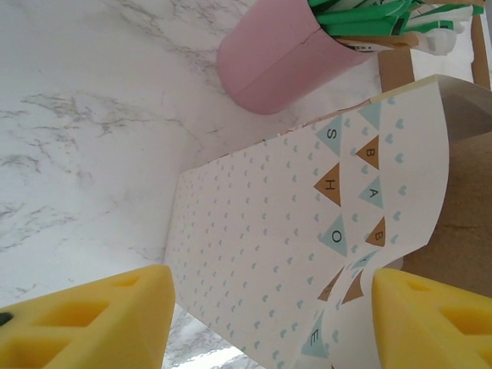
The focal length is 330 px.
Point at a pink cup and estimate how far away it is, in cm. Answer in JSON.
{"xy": [277, 56], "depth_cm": 28.2}
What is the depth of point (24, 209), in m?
0.262
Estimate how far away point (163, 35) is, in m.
0.337
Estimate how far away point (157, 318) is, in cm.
8.4
